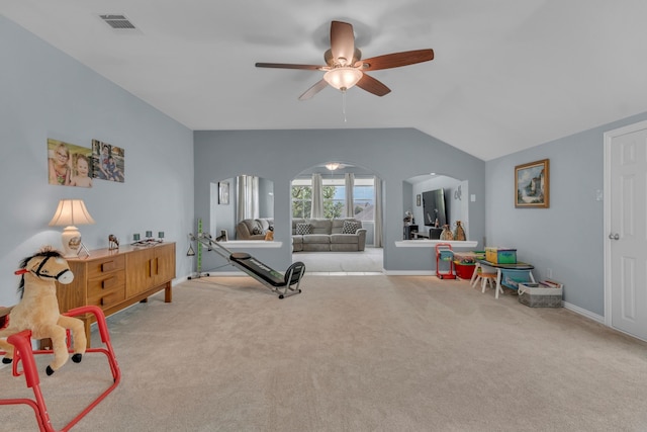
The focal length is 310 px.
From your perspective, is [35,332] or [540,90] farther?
[540,90]

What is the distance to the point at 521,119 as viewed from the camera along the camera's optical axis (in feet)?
12.9

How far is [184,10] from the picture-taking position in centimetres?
244

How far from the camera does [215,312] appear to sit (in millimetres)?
3781

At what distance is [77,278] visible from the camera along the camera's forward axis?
2680 millimetres

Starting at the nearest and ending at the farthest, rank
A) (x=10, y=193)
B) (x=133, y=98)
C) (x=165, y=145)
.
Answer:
(x=10, y=193), (x=133, y=98), (x=165, y=145)

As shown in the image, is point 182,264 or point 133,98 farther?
point 182,264

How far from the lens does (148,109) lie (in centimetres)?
436

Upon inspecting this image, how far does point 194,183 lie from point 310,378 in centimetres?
459

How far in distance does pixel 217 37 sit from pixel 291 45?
0.68m

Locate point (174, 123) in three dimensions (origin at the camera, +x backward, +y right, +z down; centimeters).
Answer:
(-507, -245, -151)

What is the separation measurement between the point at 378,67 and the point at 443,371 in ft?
8.31

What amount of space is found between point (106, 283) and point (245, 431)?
2089 mm

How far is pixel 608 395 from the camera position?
80.3 inches

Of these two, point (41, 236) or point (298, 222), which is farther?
point (298, 222)

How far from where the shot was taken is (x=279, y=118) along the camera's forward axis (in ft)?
16.9

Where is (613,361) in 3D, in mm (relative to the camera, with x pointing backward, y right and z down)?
(-2482, 2331, 1172)

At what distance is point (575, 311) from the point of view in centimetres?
370

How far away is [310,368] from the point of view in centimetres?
239

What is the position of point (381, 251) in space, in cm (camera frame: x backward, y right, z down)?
(-928, 175, 106)

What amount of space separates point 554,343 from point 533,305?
3.86 feet

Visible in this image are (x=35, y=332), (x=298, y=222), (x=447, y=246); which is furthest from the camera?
(x=298, y=222)

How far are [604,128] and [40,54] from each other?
5.60 meters
